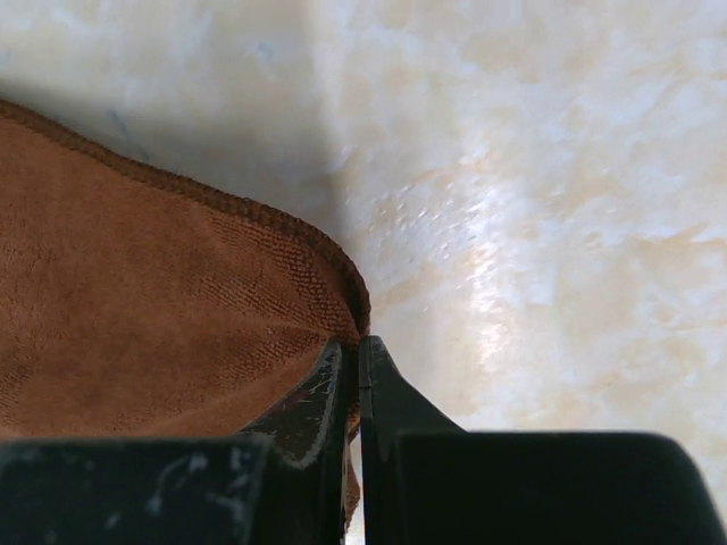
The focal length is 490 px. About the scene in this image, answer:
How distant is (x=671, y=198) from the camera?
8.06 inches

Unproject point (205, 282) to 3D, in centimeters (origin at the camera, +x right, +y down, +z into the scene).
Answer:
(-6.5, 0.4, 20.4)

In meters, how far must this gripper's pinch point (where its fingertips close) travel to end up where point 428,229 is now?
0.078

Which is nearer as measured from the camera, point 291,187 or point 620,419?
point 291,187

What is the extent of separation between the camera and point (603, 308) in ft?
0.715

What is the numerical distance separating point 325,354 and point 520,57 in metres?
0.145

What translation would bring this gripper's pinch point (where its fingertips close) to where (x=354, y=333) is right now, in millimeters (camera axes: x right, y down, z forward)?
(-2, 0, 27)

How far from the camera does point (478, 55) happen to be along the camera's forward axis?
0.628 ft

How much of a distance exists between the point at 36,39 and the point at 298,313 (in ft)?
0.485

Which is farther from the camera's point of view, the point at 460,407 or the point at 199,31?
the point at 460,407

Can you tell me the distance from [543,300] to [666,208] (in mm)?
64

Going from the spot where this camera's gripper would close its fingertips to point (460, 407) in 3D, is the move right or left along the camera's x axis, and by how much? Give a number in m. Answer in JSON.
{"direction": "right", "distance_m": 0.047}

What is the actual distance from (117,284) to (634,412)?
9.63 inches

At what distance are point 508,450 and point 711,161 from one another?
223mm

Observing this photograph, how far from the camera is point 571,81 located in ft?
0.634

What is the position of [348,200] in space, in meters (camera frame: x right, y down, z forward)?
(-0.006, -0.030, 0.207)

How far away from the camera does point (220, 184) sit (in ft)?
0.676

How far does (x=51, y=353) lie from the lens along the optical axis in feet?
0.718

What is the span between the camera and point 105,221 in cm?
20.3

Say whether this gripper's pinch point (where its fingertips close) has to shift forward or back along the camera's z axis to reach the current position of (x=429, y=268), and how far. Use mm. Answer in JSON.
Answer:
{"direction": "forward", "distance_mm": 65}

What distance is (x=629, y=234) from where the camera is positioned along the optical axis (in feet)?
0.686

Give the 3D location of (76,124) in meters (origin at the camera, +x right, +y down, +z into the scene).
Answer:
(-0.116, -0.060, 0.200)

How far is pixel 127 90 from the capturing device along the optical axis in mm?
197

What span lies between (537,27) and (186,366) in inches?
7.92
